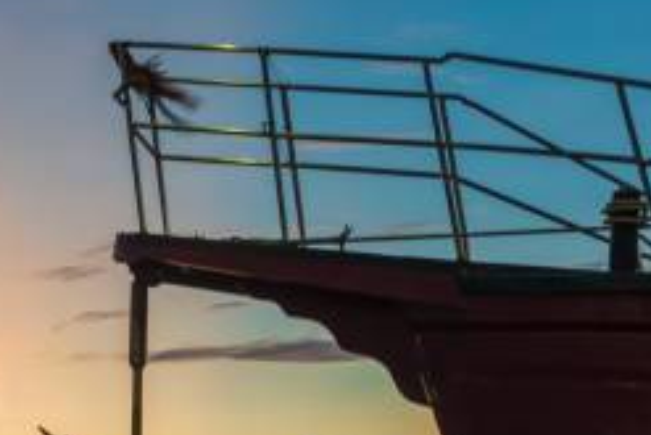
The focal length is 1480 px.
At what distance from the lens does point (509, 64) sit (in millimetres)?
9108

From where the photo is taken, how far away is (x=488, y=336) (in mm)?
8572

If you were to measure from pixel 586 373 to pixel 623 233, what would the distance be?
94 cm

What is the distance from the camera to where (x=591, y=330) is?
8.37 m

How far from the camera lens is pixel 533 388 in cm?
846

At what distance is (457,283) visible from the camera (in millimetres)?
8655

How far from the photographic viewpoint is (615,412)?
8.24 metres

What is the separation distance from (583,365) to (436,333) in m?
0.87

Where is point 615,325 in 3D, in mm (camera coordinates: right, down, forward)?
(1573, 598, 8306)

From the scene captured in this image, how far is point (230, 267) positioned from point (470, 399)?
65.9 inches

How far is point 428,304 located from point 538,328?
65cm

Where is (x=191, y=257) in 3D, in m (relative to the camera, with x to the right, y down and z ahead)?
(-0.84, 0.24, 9.23)

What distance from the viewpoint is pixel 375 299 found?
8.89 meters

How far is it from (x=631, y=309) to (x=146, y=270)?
3.10m

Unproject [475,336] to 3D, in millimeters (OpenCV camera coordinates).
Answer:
(855, 683, 8611)

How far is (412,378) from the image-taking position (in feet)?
29.5

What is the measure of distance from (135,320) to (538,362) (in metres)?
2.62

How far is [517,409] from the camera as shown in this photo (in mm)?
8485
